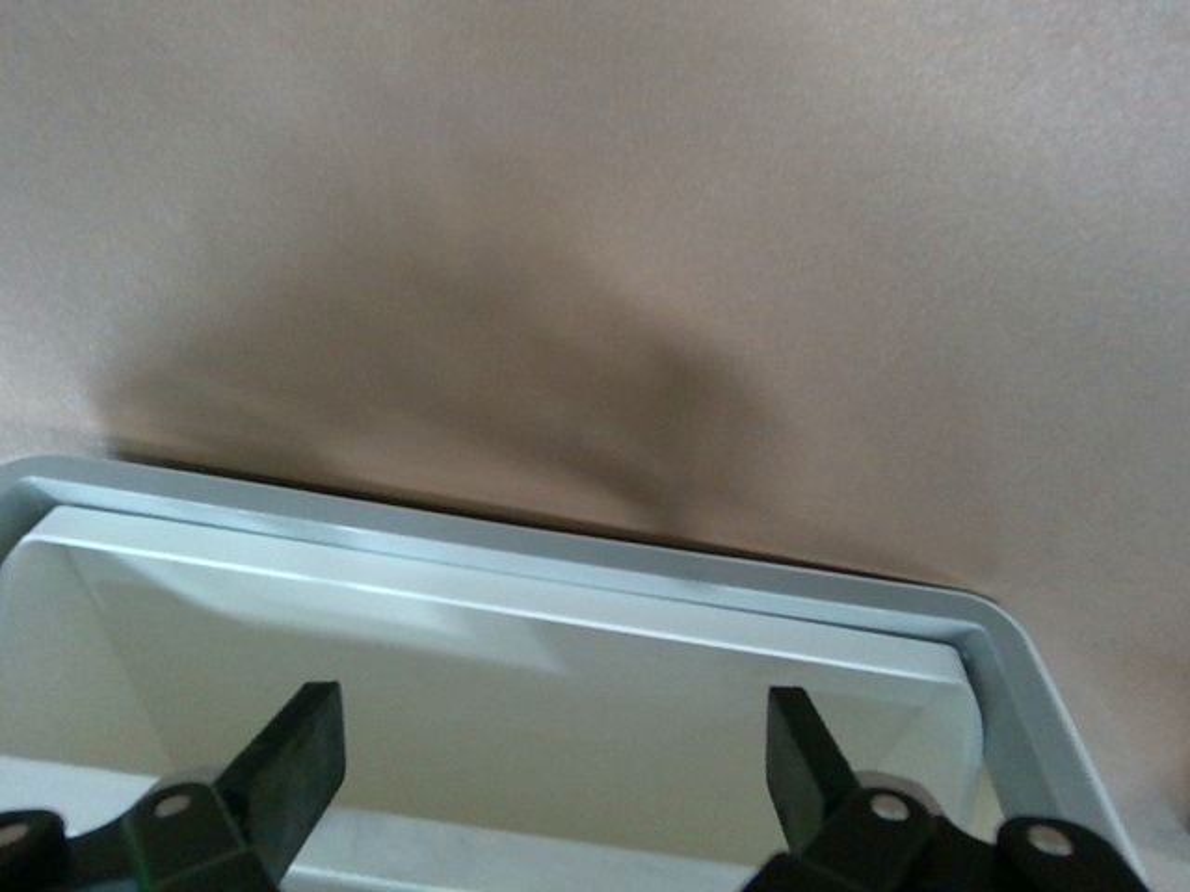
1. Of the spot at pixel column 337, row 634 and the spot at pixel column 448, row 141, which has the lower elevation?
the spot at pixel column 448, row 141
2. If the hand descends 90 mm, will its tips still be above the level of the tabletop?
no
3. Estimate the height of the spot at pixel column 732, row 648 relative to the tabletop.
approx. 27 mm
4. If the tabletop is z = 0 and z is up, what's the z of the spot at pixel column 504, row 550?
approx. 16 mm
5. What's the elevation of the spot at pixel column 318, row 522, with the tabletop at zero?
approx. 17 mm
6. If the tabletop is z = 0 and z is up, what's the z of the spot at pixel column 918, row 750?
approx. 32 mm
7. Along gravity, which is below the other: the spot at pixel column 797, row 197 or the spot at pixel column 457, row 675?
the spot at pixel column 797, row 197
